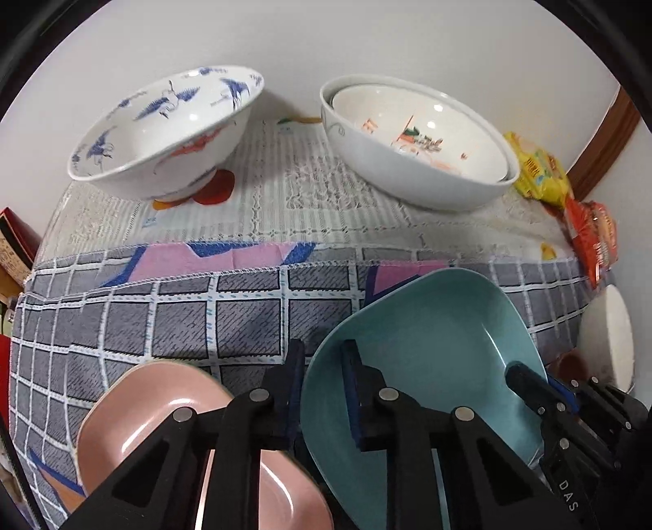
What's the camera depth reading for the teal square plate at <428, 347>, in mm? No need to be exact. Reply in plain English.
140 mm from the camera.
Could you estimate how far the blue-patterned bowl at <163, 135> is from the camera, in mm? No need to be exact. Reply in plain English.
Around 194 mm.
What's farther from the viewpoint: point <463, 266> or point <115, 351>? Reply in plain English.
I'd go with point <463, 266>.
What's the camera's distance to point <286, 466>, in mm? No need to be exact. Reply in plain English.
I'd say 88 mm.
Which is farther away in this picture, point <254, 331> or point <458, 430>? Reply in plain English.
Point <254, 331> is further away.
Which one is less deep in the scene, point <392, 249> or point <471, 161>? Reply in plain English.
Point <392, 249> is closer to the camera.
